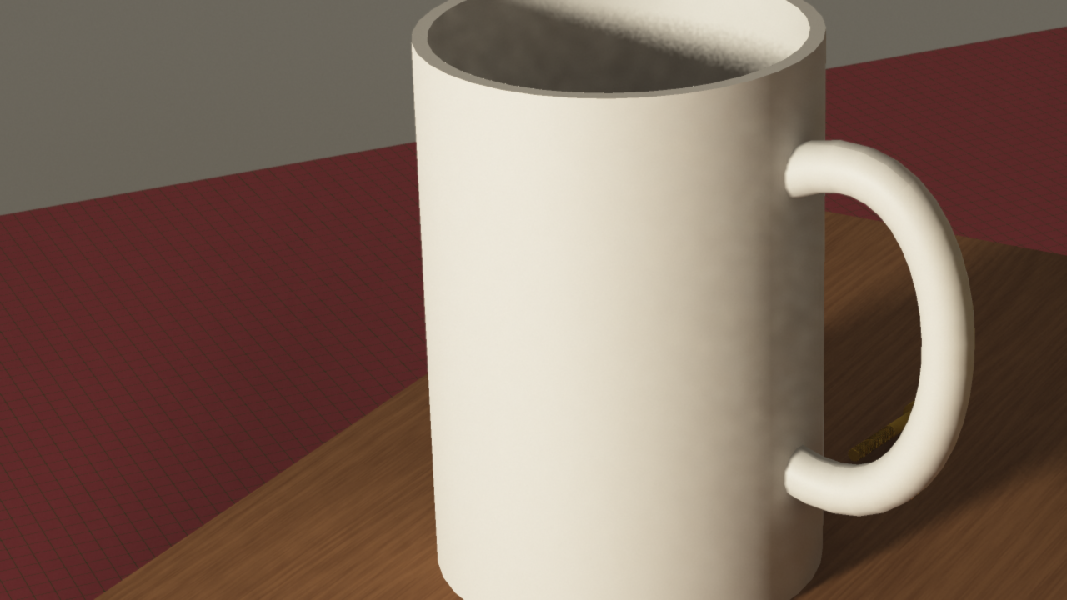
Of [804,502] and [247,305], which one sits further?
[247,305]

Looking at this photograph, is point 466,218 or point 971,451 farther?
point 971,451

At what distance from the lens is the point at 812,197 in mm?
571

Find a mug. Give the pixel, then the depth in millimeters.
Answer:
[651, 298], 554 millimeters

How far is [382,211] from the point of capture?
17.271ft

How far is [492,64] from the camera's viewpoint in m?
0.61

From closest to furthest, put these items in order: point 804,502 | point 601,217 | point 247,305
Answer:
point 601,217 → point 804,502 → point 247,305

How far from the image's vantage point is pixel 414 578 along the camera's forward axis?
2.000 ft

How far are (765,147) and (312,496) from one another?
0.482ft

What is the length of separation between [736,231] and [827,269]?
19.9cm

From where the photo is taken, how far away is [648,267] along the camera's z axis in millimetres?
552

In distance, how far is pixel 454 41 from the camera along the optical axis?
595 millimetres

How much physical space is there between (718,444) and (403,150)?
4990mm

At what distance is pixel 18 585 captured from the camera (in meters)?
4.04

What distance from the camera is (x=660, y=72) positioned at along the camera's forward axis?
0.62 metres

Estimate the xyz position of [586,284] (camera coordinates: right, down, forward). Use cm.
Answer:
(1.0, -0.3, 55.4)

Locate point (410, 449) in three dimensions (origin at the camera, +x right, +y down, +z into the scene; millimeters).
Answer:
(-27, 33, 665)

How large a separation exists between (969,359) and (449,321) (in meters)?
0.10
